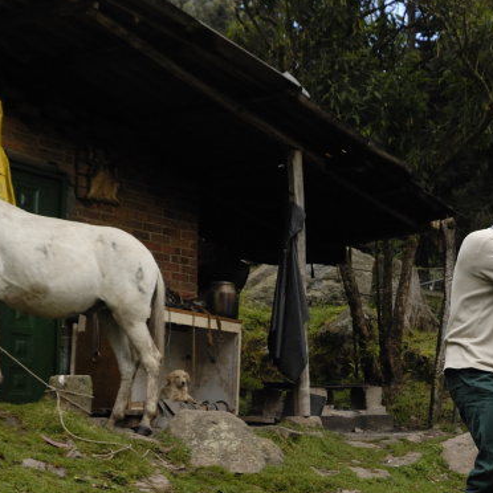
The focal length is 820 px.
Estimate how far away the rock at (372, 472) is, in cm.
693.4
